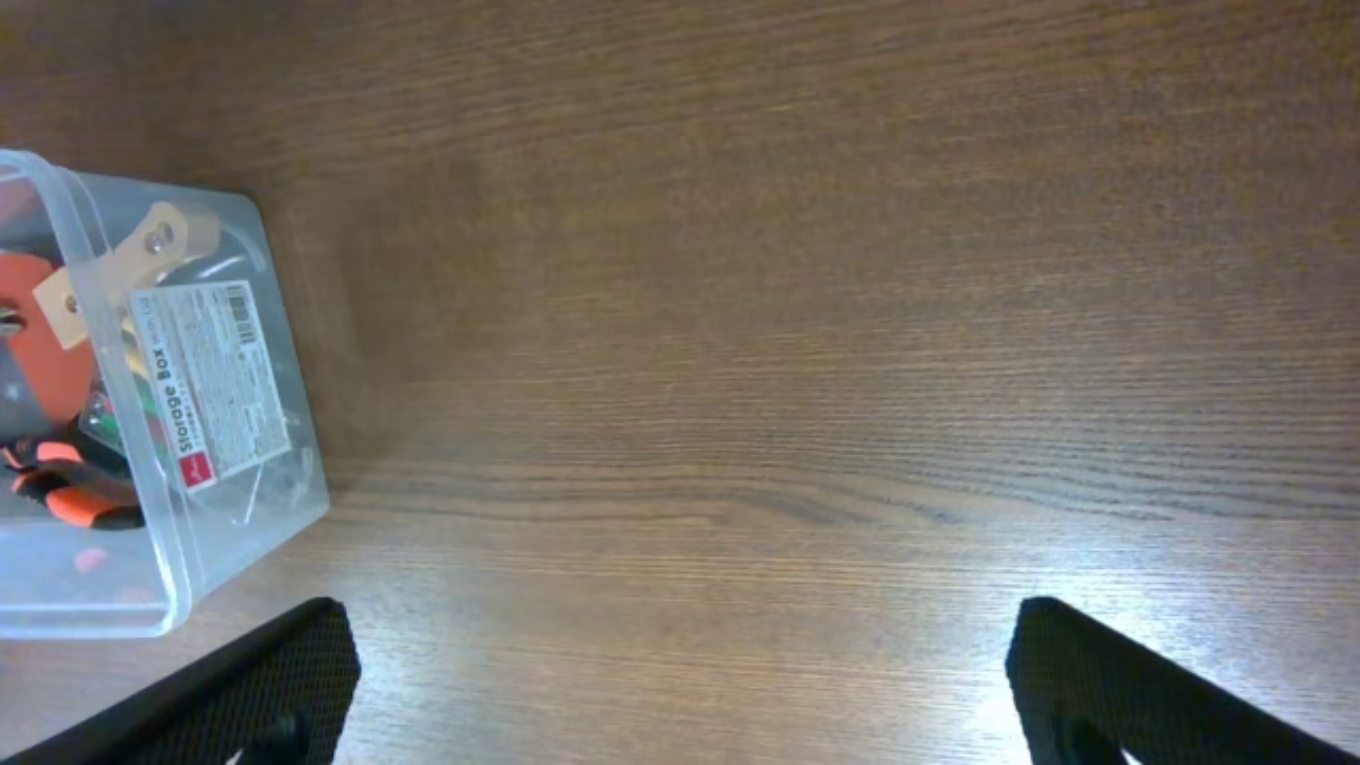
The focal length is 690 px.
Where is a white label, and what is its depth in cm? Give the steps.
Pixel: (200, 336)
Opposite edges: (187, 288), (239, 472)
Span in pixels = √((239 - 187)² + (472 - 288)²) = 191 px
Actual span ≈ 7.9 cm
Depth = focal length · actual span / span in pixels = 690 · 7.9 / 191 = 28.5 cm
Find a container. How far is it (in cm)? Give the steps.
Pixel: (196, 411)
Opposite edges: (164, 185), (164, 632)
Span in pixels = 632 - 185 = 447 px
Actual span ≈ 17.5 cm
Depth = focal length · actual span / span in pixels = 690 · 17.5 / 447 = 27.0 cm
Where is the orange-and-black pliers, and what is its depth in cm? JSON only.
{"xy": [45, 460], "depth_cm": 36.9}
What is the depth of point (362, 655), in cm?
37.6
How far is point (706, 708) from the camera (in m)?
0.331
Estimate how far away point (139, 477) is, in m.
0.246
